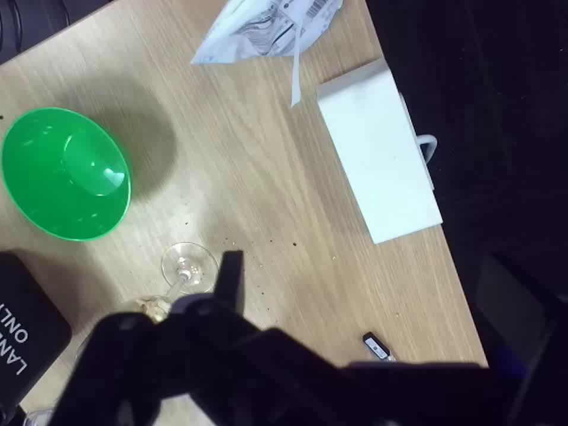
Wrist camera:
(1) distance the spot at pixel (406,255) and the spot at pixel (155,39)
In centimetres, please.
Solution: 39.8 centimetres
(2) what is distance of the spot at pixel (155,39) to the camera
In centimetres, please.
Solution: Its depth is about 49.2 centimetres.
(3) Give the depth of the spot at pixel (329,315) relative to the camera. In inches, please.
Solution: The spot at pixel (329,315) sits about 23.7 inches away.
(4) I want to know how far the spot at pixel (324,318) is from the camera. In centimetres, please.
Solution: I'd say 60.6 centimetres.
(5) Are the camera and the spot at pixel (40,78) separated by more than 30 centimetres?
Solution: Yep.
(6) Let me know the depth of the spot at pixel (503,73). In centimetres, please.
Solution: Depth: 119.2 centimetres.
